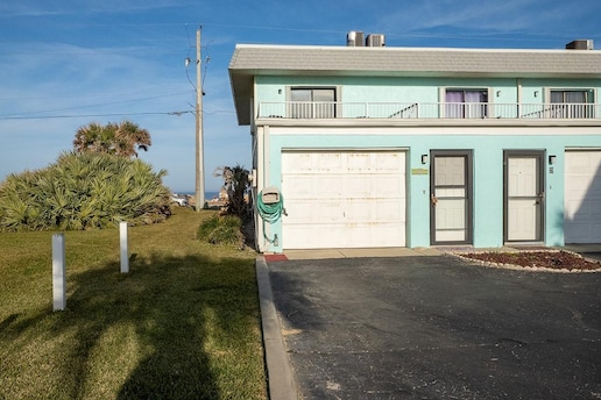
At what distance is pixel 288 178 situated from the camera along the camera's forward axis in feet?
36.6

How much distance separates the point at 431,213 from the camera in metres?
11.3

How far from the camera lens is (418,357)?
4202mm

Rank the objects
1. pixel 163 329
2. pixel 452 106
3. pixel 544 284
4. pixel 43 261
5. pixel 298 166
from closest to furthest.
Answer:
pixel 163 329, pixel 544 284, pixel 43 261, pixel 298 166, pixel 452 106

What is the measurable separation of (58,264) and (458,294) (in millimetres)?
5418

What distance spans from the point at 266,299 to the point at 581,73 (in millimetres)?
13605

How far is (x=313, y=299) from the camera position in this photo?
6.46 m

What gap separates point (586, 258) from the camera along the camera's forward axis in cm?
946

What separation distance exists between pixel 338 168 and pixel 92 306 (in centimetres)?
680

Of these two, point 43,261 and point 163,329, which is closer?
point 163,329

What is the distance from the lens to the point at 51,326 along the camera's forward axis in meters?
5.09

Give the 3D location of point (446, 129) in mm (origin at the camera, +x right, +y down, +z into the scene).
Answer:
(3583, -1728, 11237)

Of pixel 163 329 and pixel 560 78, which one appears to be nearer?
pixel 163 329

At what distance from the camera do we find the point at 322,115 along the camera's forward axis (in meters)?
14.5

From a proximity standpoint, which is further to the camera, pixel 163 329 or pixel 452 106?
pixel 452 106

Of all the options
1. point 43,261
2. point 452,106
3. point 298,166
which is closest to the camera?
point 43,261

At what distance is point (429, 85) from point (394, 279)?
917cm

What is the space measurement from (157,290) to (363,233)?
5.88 metres

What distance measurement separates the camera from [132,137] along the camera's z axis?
32.3 metres

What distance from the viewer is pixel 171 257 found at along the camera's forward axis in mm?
10170

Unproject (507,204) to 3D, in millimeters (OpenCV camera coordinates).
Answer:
(5137, 100, 11418)

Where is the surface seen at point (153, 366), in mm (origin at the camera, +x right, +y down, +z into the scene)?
(-1249, 1417, 3895)

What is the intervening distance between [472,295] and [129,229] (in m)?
13.3
